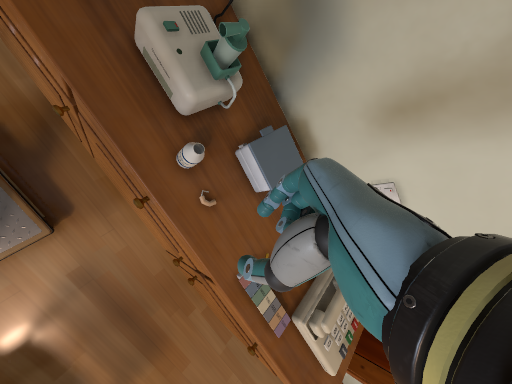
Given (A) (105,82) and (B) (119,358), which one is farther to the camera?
(B) (119,358)

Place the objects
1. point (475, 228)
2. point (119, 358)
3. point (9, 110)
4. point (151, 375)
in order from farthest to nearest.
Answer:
point (151, 375) > point (119, 358) > point (9, 110) > point (475, 228)

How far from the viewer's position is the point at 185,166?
399 millimetres

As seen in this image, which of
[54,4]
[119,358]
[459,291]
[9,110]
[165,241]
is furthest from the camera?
[119,358]

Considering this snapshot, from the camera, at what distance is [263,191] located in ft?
1.734

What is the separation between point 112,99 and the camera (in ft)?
1.152

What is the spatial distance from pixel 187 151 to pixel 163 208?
0.402ft

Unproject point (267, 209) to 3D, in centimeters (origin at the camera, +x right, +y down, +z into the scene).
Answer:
(1.2, 1.8, 20.0)

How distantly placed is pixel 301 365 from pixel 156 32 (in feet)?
2.737

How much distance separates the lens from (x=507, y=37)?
0.295 meters

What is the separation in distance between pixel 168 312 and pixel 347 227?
1.352m

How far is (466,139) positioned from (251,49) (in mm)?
552

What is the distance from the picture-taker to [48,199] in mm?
887

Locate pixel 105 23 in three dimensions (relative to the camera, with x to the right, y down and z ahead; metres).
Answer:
(-0.275, -0.308, 0.357)

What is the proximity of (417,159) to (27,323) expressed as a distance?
4.966 feet

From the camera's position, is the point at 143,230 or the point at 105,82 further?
the point at 143,230

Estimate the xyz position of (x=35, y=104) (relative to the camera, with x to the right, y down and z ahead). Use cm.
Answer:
(-101.1, -40.1, 89.4)

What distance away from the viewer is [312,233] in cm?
9.5

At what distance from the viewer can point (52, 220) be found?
88.7 cm

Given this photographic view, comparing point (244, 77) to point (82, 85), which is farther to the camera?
point (244, 77)

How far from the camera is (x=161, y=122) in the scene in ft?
1.297

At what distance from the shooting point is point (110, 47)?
358 mm

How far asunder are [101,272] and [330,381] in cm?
107.7
